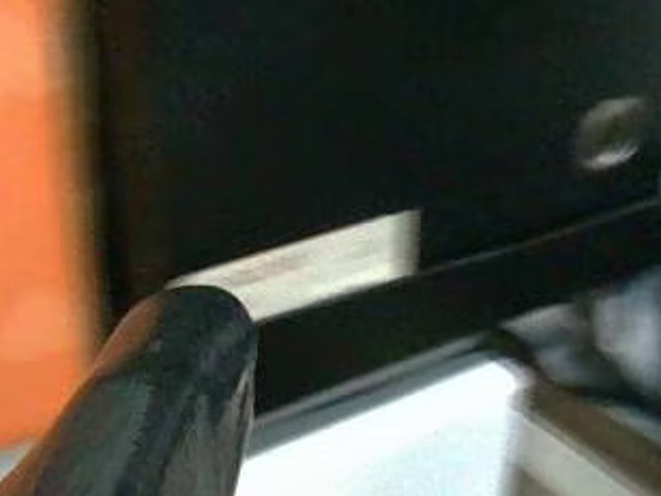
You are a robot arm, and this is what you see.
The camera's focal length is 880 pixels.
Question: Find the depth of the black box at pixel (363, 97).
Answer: It's about 22.6 cm away.

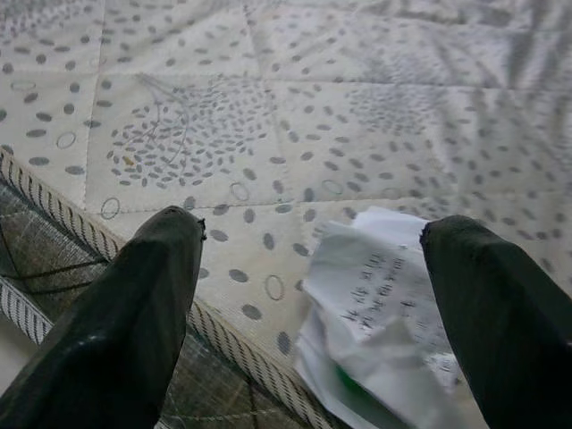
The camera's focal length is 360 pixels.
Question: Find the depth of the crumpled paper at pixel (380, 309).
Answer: It's about 13.8 cm away.

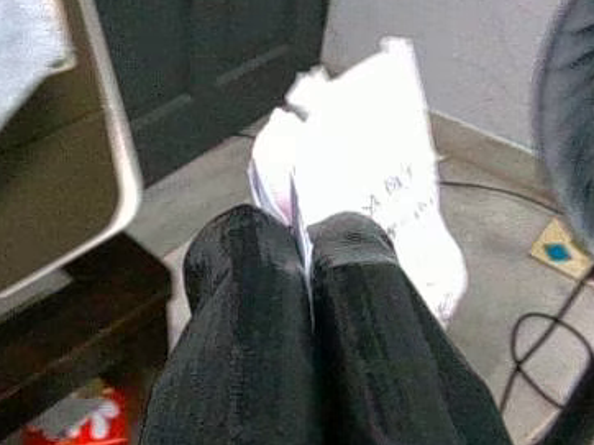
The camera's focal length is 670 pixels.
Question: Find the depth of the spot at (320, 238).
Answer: It's about 9.2 cm away.

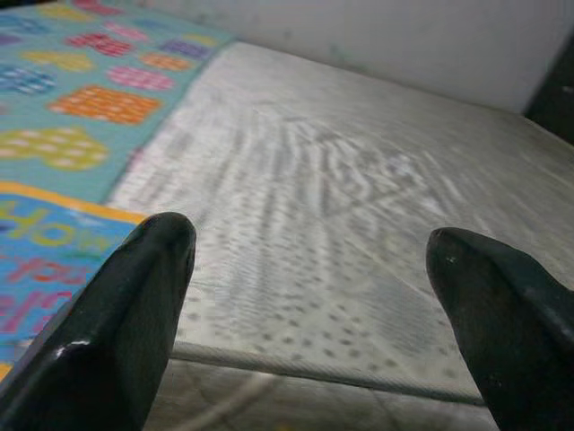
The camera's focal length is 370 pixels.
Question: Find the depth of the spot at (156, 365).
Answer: It's about 7.7 cm away.

